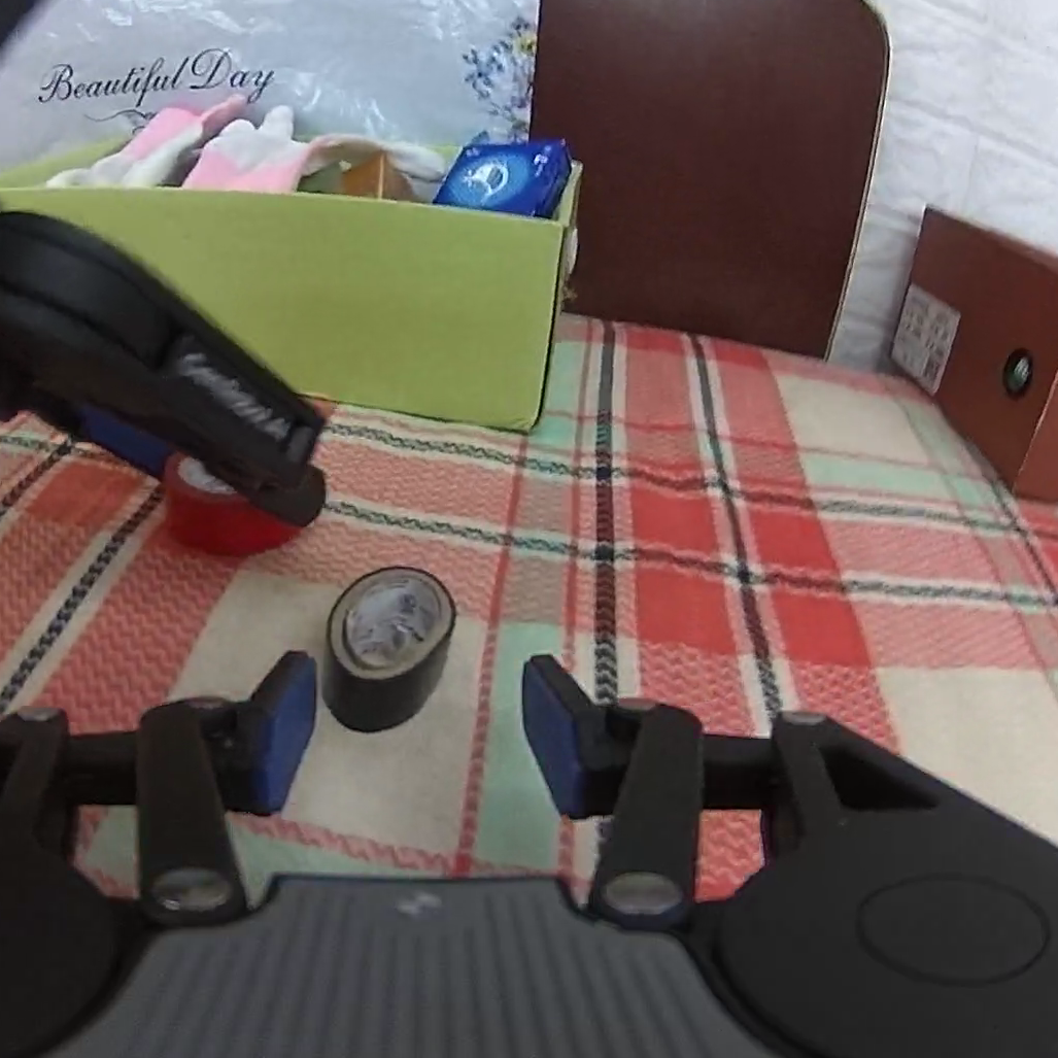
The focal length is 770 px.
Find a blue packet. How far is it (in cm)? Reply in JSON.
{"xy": [513, 175], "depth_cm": 33.8}
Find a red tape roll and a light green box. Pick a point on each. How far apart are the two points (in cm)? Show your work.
Red tape roll: pixel (209, 519), depth ≈ 22.9 cm
Light green box: pixel (393, 306), depth ≈ 29.6 cm
Gap across the image ≈ 9.7 cm
Depth gap = 29.6 − 22.9 = 6.7 cm
Straight-line distance = √(gap across the image² + depth gap²) = √(9.7² + 6.7²) = 11.8 cm
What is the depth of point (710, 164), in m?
0.399
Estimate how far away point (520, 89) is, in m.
0.398
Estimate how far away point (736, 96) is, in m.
0.376
